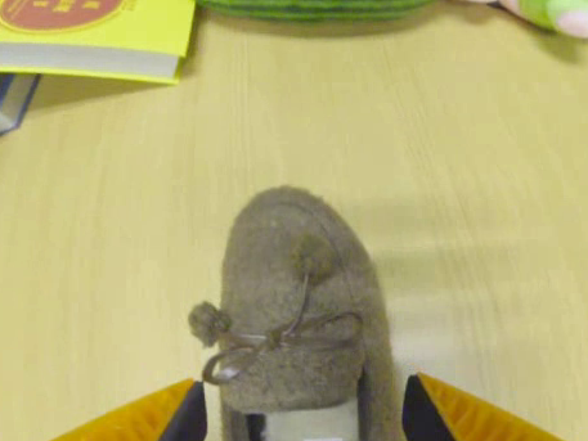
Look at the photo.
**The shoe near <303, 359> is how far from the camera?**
About 0.161 meters.

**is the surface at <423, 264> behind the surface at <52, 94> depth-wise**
No

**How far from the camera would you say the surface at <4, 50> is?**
Approximately 0.275 meters.

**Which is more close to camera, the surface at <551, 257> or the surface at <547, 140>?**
It's the surface at <551, 257>.

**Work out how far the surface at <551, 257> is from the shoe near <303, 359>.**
It comes to 0.181 meters.

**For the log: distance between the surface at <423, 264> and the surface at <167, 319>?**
They're about 0.160 meters apart.

